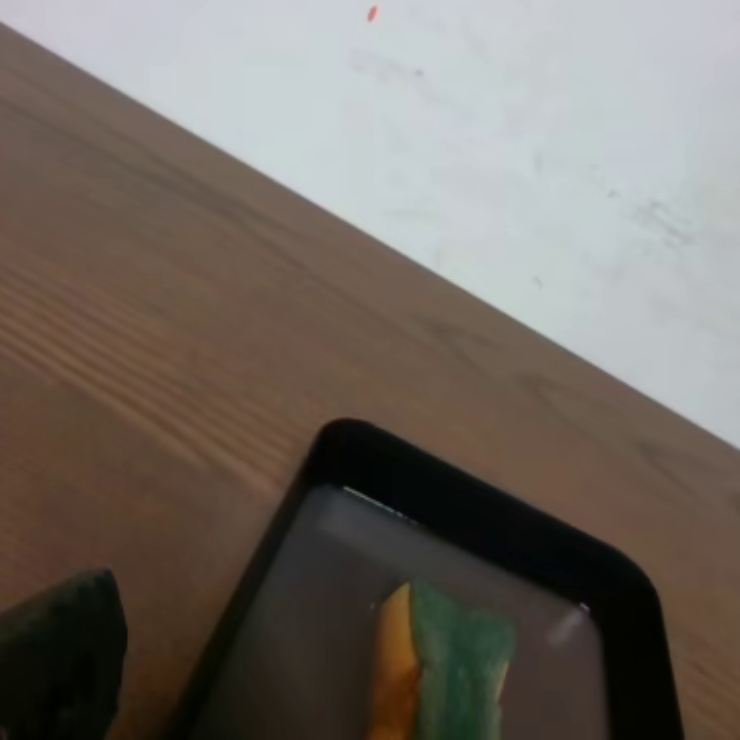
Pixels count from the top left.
Please report the left/right offset of the rectangular tray at pixel <305, 605> from the gripper.

left by 2.3 in

How far must the jaws travel forward to reach the level of the rectangular tray at pixel <305, 605>?

about 5.3 in

